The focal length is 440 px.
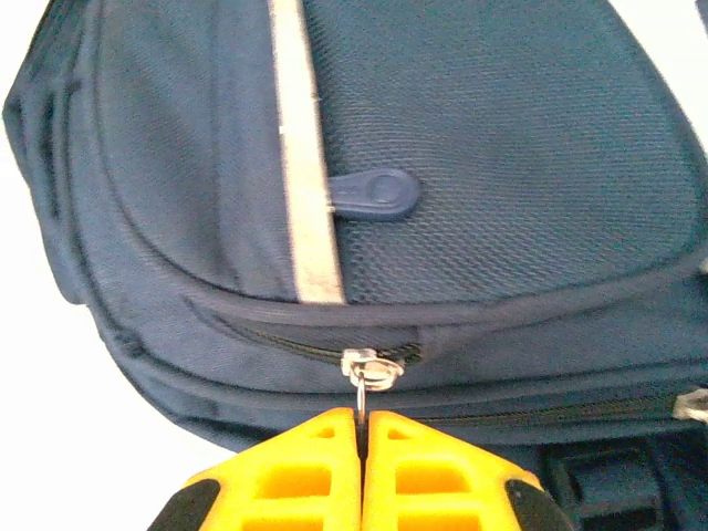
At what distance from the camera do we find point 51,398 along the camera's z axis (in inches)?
8.88

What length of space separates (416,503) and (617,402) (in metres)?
0.095

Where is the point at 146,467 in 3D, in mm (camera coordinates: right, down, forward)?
(-101, 96, 210)

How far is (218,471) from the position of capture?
6.7 cm

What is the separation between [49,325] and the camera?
237mm

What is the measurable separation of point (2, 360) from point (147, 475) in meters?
0.108

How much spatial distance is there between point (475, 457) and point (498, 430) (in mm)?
67

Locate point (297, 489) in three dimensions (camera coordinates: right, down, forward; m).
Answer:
(-0.010, 0.037, 0.073)

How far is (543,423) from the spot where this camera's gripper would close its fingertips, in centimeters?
6.7

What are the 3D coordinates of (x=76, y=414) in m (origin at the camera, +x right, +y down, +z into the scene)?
(-0.143, 0.074, 0.222)

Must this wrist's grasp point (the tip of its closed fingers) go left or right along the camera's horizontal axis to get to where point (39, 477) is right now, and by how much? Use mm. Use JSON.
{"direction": "left", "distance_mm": 158}

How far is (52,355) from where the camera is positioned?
23.2 cm

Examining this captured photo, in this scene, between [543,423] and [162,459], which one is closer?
[543,423]

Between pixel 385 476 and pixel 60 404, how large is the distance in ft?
0.745

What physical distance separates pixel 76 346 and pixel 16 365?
36mm

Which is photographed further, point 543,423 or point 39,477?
point 39,477

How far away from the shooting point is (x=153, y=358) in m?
0.148

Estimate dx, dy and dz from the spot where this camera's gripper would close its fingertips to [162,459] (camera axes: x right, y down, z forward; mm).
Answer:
(-94, 57, 116)

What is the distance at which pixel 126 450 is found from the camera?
0.213 meters

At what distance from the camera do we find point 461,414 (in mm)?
128

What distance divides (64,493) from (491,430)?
210 millimetres

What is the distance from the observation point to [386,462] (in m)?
0.069

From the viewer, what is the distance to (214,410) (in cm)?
15.3
